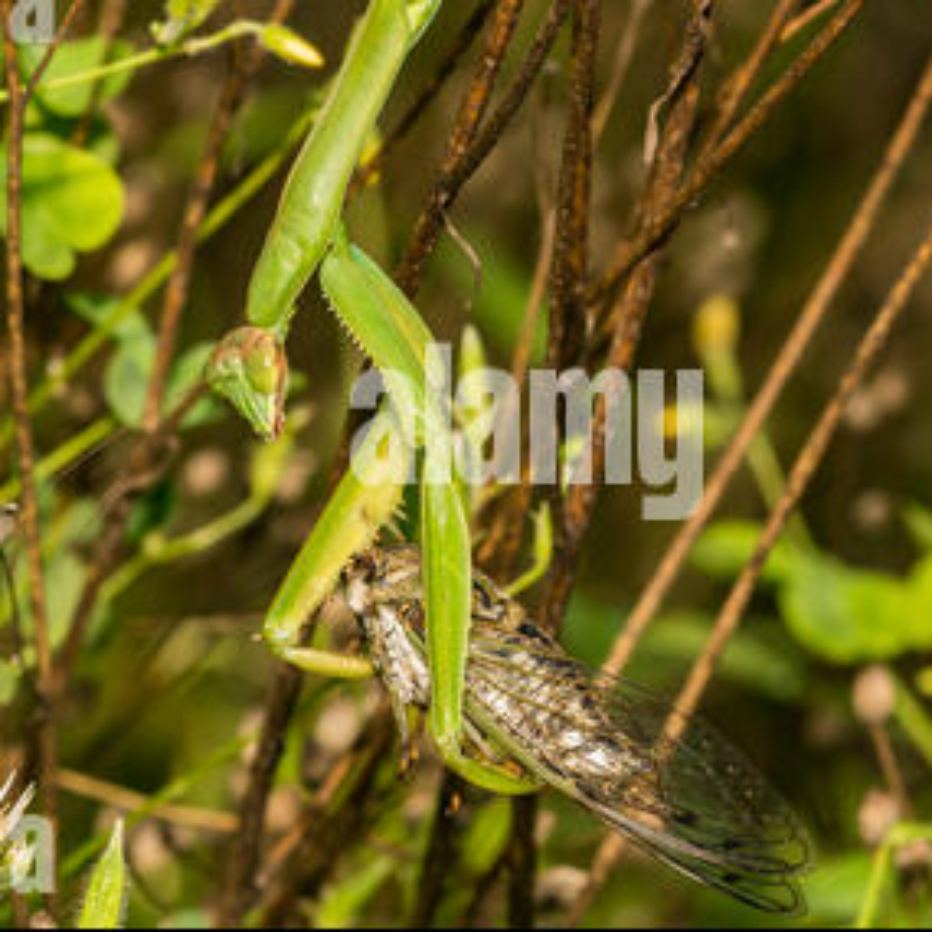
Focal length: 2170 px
depth to the cicada: 166 millimeters
lens-to-pixel (364, 309) distance: 153 millimeters
depth of pixel (590, 773): 165 millimeters
